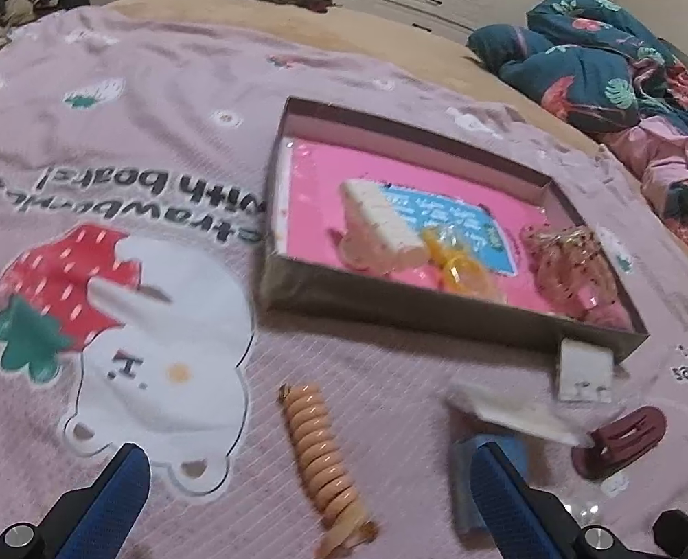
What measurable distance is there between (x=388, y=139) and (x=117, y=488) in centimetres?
38.0

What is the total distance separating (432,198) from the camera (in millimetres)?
365

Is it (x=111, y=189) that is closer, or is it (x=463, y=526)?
(x=463, y=526)

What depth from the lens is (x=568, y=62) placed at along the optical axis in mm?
1011

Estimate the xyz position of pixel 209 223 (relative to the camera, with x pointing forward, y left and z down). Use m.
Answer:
(0.261, 0.085, -0.037)

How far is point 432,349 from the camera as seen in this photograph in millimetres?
240

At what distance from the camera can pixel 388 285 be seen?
0.218m

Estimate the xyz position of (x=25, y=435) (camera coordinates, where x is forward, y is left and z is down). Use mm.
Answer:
(130, 132, 60)

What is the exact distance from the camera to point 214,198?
27.7cm

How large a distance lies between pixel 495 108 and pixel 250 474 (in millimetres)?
654

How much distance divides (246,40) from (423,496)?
25.50 inches

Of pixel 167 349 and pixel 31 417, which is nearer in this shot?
pixel 31 417

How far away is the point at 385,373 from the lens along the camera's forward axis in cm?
21.5

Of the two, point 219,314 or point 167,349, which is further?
point 219,314

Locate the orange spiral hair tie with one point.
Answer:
[323,467]

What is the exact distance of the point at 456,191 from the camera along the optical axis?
1.308 ft

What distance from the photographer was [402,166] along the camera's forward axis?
1.316ft

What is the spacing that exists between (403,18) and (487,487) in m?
2.771
